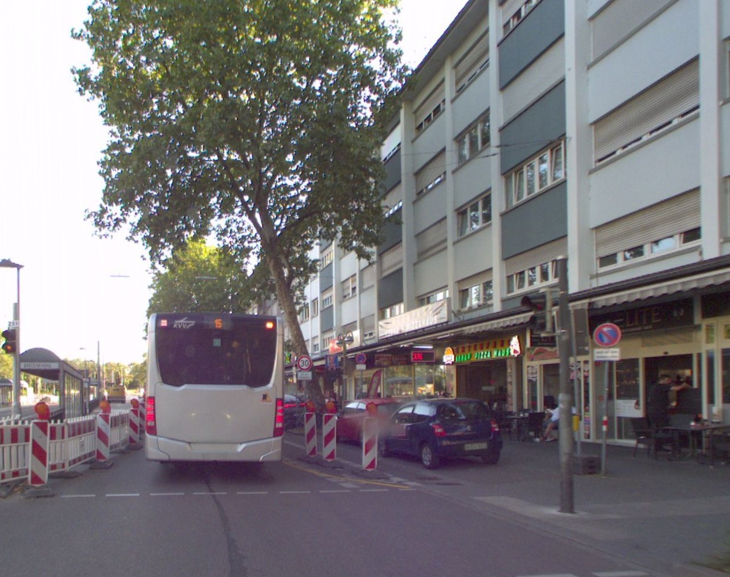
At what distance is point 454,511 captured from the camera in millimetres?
7738

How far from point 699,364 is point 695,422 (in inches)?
82.7

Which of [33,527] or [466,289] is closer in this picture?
[33,527]

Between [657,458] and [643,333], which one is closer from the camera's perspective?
[657,458]

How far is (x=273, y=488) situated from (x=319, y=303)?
31.9 metres

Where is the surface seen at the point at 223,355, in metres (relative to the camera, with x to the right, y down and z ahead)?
(-2.48, 1.12, 9.57)

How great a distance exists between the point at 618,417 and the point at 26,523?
15.3m

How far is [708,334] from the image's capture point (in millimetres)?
13961

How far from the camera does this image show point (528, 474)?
1131cm

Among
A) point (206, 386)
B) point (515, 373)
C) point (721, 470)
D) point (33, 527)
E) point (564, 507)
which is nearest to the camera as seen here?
point (33, 527)

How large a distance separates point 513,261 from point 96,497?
1585 centimetres

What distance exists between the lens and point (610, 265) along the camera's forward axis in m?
17.0

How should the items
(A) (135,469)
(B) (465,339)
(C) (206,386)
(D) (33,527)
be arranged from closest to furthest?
(D) (33,527) < (C) (206,386) < (A) (135,469) < (B) (465,339)

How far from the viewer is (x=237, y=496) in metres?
8.32

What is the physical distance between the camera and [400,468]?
12393mm

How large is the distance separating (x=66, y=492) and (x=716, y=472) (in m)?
11.5

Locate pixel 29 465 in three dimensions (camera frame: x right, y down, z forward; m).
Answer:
(-5.61, 2.85, 8.27)

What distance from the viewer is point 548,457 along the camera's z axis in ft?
45.0

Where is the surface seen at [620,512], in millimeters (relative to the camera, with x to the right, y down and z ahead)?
(3221, 2912, 7894)

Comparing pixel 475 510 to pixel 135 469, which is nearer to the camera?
pixel 475 510

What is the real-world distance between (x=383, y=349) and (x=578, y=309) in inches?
449

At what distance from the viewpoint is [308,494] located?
8698 mm

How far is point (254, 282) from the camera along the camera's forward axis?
87.6ft
